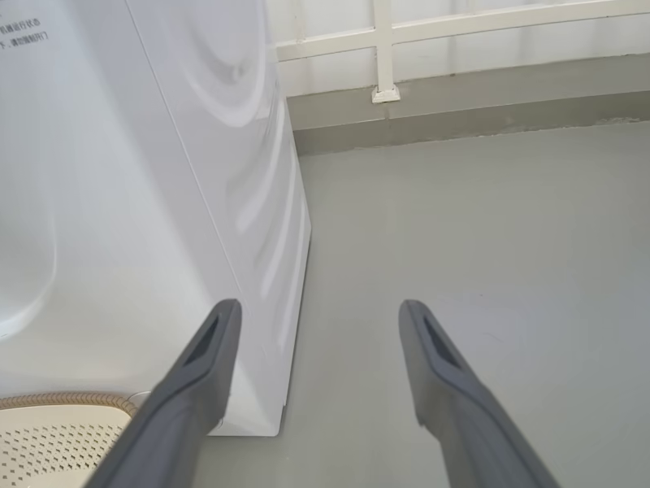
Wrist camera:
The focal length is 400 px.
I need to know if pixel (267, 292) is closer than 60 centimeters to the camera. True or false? True.
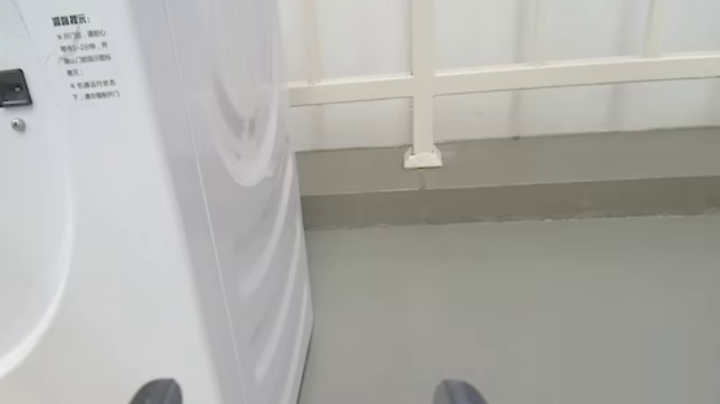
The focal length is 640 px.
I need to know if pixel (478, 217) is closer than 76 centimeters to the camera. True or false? False.
